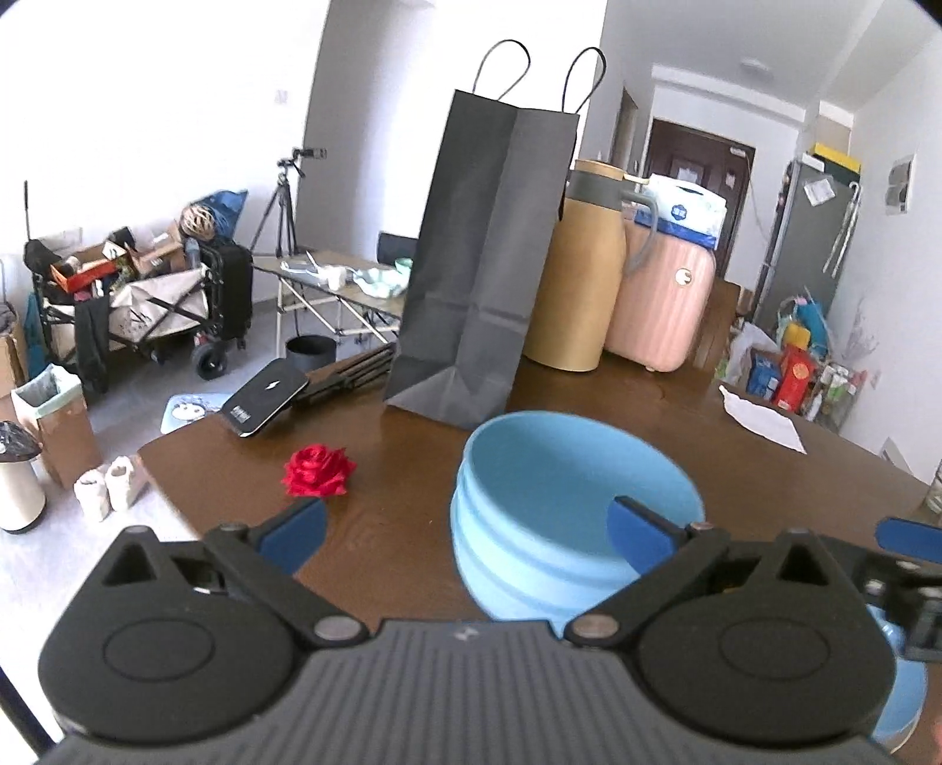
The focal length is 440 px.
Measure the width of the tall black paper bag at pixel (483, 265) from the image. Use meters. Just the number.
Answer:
0.119
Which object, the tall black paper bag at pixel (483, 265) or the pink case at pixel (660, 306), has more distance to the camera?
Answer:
pink case
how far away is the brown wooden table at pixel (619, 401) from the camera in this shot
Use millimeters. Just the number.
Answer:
603
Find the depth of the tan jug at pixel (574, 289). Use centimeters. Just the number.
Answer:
60.5
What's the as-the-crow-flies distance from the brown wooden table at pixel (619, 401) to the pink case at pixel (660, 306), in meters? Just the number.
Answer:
0.195
